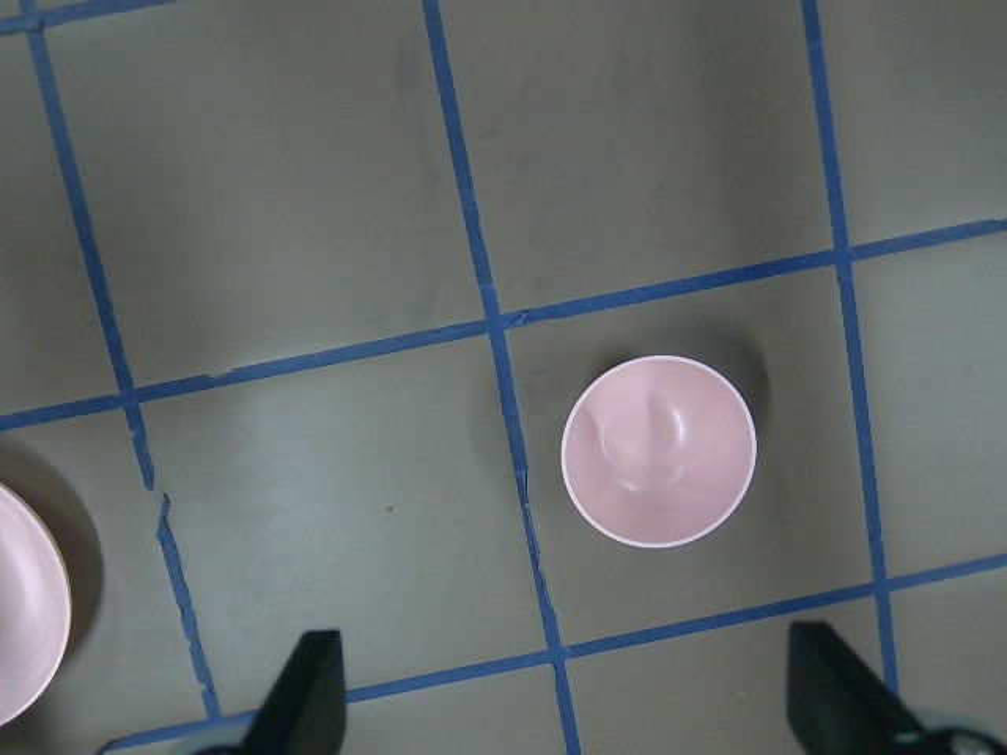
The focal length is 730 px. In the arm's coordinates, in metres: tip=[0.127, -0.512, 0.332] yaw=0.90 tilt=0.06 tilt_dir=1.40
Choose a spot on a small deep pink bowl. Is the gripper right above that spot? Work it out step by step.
Small deep pink bowl: at (658, 436)
Spot straight below the gripper: (505, 428)
Error right in the picture ≈ 0.103 m
Error up in the picture ≈ -0.008 m
Picture right, in the arm's axes = (cos(yaw), sin(yaw)) = (cos(0.90), sin(0.90)) = (0.622, 0.783)
Picture up, in the arm's axes = (-sin(yaw), cos(yaw)) = (-0.783, 0.622)
Move = error right × picture right + error up × picture up = 0.103 × (0.622, 0.783) + (-0.008) × (-0.783, 0.622) = (0.070, 0.076) m
New position = tip + move = (0.127, -0.512) + (0.070, 0.076) = (0.197, -0.436) m
Length of the move = √(0.070² + 0.076²) = 0.103 m
Lined up (within 0.02 m)? 0.103 ≥ 0.02, so no
